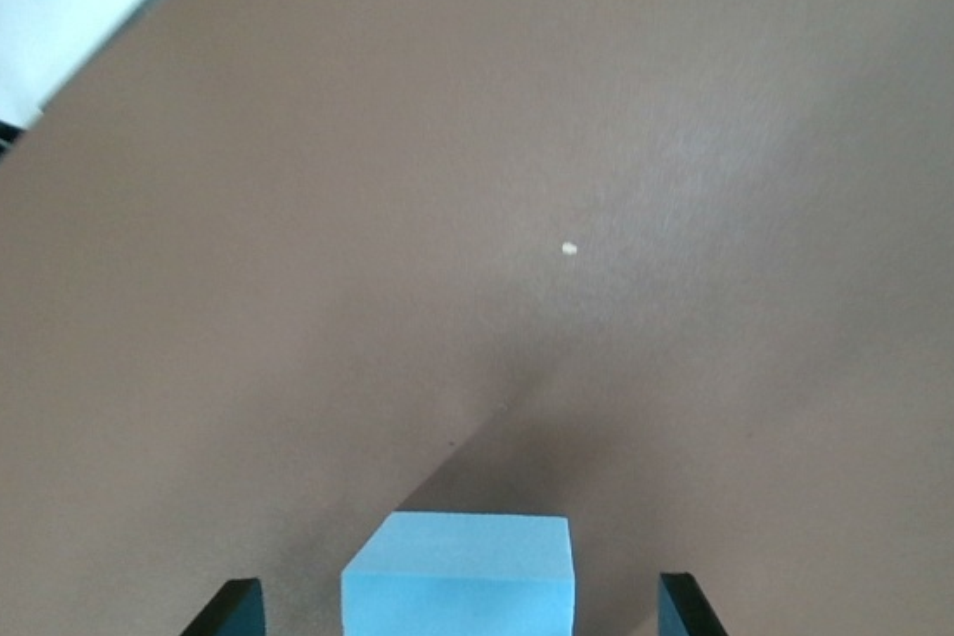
Measured at the fingertips, my distance to the light blue block is 1.0 cm.
